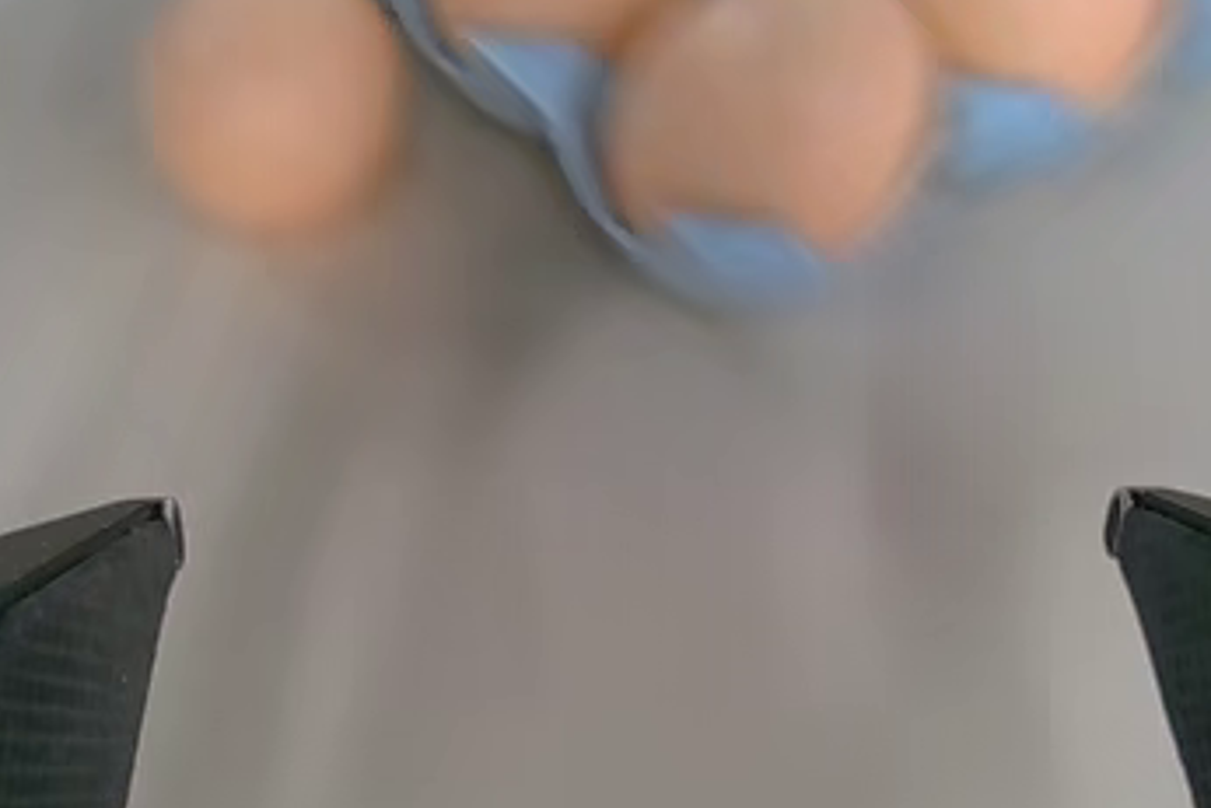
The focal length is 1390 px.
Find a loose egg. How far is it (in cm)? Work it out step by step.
Location: (278, 85)
Edge pixels: (148, 61), (403, 125)
Size in the image = sqrt((403 - 148)**2 + (125 - 61)**2) = 263 px
Physical size ~ 3.9 cm
Distance = focal length * physical size / size in the image = 1390 * 3.9 / 263 = 20.6 cm
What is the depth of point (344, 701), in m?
0.17
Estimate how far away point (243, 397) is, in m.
0.21
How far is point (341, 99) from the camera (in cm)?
20.5
